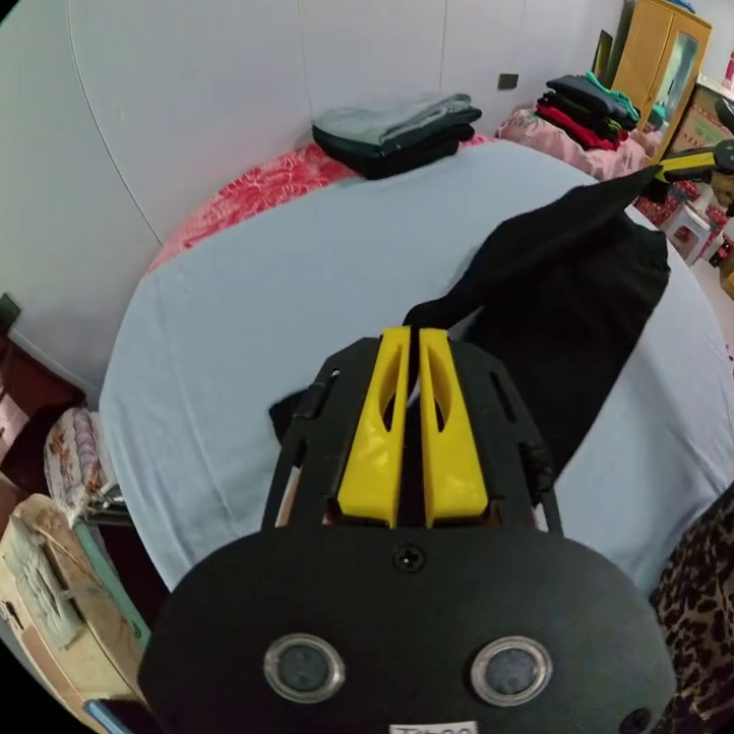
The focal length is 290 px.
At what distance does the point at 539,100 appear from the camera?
38.41 inches

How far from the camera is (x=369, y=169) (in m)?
0.646

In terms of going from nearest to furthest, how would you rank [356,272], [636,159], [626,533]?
1. [626,533]
2. [356,272]
3. [636,159]

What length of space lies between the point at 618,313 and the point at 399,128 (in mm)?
679

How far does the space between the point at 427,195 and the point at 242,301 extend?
1.653 feet

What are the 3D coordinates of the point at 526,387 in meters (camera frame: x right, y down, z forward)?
(0.236, 0.036, 0.385)

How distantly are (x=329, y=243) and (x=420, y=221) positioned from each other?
21.0 centimetres

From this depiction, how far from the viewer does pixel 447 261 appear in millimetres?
518

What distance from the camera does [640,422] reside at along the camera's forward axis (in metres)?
0.340

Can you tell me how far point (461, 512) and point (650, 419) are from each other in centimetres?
54.4

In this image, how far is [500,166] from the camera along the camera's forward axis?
677mm

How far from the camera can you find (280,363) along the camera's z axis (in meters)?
0.457

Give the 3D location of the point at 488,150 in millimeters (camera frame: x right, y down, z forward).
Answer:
(394, -728, 727)

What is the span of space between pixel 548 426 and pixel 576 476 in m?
0.091

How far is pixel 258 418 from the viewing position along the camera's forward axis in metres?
0.419

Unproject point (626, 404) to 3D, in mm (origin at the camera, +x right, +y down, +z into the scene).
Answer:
(437, 78, 356)

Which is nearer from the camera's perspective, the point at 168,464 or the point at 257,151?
the point at 168,464

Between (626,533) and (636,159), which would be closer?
(626,533)

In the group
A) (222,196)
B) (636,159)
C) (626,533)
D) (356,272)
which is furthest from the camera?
(636,159)

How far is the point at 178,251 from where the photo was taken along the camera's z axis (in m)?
0.637

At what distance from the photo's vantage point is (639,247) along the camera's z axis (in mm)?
469

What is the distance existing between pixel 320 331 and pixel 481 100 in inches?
62.21
